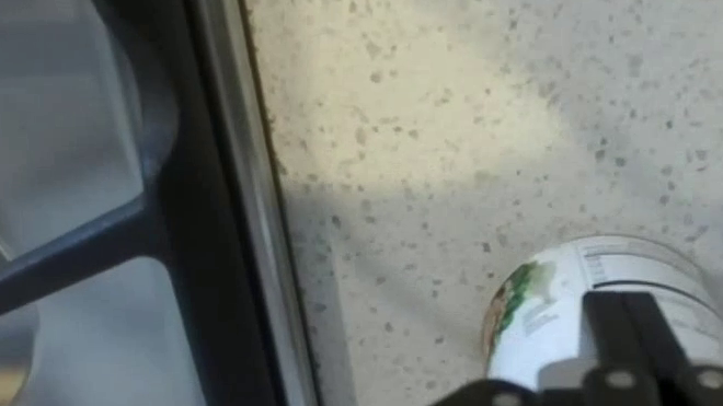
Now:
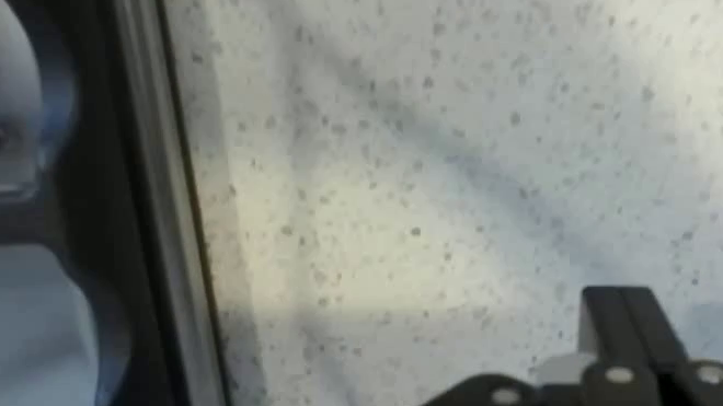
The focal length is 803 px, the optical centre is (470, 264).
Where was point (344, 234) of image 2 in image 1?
[399, 1]
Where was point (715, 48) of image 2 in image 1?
out of view
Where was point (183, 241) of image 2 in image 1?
[224, 0]
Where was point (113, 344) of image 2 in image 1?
[158, 107]
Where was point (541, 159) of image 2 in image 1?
out of view
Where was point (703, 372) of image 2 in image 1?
on the gripper
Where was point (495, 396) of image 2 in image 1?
on the gripper
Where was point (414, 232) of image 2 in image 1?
out of view
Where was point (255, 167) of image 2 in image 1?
out of view
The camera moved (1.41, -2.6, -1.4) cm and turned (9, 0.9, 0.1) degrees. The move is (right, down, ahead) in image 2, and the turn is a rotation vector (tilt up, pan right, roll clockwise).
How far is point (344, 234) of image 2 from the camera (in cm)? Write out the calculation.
Match in image 1: (399, 1)
Lens distortion: small
With the camera's turn undone = (399, 1) rotated by (-9, -0.9, -0.1) degrees = (389, 135)
Disparity in y = 135 - 234 = -99 px
Pixels from centre = 135 - 264 = -129 px
Depth = (focal length * move down - pixels from centre * move ahead) / disparity = (803 * (-2.6) - (-129) * (-1.4)) / (-99) = (-2087.8 - 180.6) / (-99) = -2268.4 / (-99) = 22.9 cm
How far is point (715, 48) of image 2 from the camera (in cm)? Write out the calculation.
Match in image 1: out of view, so can't triangulate
Depth ≈ 21.5 cm
